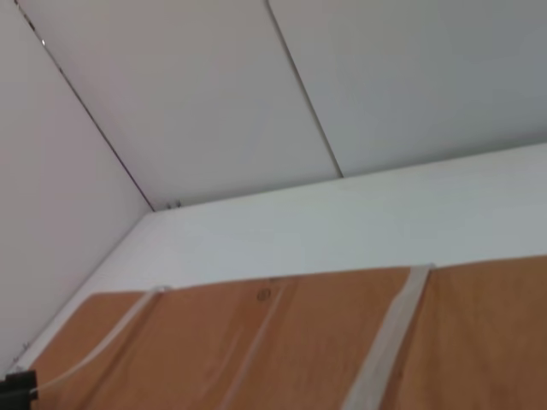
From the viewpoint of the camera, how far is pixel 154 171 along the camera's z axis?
89.7 cm

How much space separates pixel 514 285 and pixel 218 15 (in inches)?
19.07

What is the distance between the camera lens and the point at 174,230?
0.844 meters

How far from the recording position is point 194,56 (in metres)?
0.717

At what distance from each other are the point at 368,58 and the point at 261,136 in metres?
0.204

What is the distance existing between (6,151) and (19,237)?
12.5cm

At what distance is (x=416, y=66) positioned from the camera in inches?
23.56

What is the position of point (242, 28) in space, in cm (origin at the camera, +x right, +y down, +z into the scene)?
(-4.7, -22.7, 66.3)

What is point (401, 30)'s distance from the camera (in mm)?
581

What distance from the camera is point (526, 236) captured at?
1.556ft

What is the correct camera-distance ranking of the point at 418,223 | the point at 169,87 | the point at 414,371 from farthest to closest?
the point at 169,87 > the point at 418,223 > the point at 414,371

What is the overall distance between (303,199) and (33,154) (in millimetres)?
414

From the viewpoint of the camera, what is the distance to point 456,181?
1.964 ft

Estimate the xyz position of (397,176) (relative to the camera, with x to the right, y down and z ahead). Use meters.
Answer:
(0.154, -0.039, 0.673)

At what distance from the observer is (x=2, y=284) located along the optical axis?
72.6 centimetres

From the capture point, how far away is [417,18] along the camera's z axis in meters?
0.566

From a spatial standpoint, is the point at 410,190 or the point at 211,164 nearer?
the point at 410,190

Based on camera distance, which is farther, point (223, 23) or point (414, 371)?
point (223, 23)

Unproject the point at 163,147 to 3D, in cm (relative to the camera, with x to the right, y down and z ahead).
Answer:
(-19.0, -9.7, 85.2)

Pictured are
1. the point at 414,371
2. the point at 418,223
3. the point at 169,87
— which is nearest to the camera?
the point at 414,371

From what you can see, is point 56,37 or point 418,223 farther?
point 56,37

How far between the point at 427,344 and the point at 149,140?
24.40 inches

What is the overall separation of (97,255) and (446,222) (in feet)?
1.904
